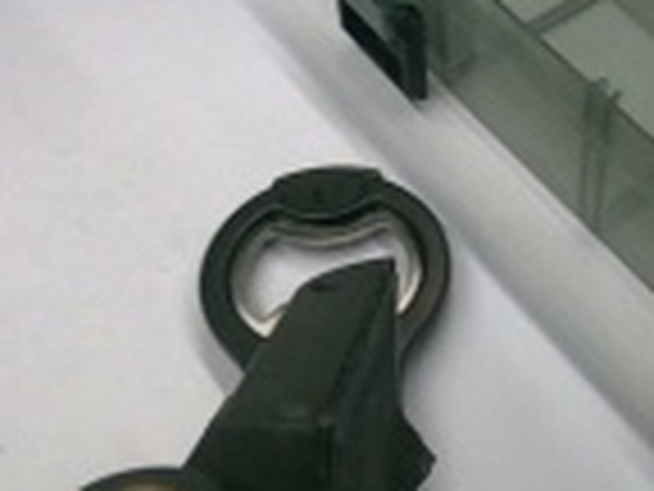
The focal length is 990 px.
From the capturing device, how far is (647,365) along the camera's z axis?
171 mm

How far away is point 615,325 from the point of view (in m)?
0.176

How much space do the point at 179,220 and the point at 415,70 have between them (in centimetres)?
5.5

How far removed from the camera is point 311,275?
192 mm

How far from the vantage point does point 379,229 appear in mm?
194

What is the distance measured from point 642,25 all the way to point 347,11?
6.5 centimetres

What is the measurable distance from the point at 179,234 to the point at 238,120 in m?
0.030

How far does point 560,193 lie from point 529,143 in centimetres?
1.2

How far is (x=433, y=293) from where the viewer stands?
17.9 centimetres

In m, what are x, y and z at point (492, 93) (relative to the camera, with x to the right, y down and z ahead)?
(0.032, -0.029, 0.189)

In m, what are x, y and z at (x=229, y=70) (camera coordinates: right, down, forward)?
(-0.020, -0.038, 0.225)

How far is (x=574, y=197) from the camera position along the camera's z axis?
0.184m

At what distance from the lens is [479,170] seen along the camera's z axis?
0.200 metres

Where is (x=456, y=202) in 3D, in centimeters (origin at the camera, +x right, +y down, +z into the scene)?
(2.6, -0.9, 19.7)

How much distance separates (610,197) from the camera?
0.556 ft

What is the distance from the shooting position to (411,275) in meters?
0.185
